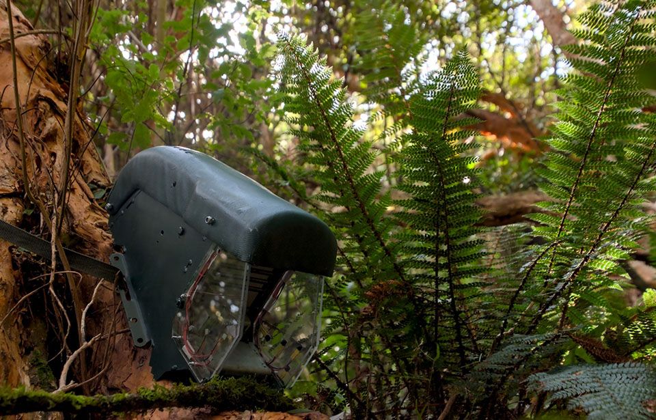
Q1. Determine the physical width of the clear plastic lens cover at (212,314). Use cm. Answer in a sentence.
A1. Edge to edge, the clear plastic lens cover at (212,314) spans 8.7 cm.

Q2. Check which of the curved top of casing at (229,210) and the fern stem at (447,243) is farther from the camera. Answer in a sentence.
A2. Of the pair the curved top of casing at (229,210) and the fern stem at (447,243), the one farther out is the fern stem.

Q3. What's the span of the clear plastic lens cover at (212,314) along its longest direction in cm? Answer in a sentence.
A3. The estimated length of the clear plastic lens cover at (212,314) is 17.9 cm.

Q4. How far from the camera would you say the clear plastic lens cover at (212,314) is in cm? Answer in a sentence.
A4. Seen from the camera, the clear plastic lens cover at (212,314) lies at a depth of 112.0 cm.

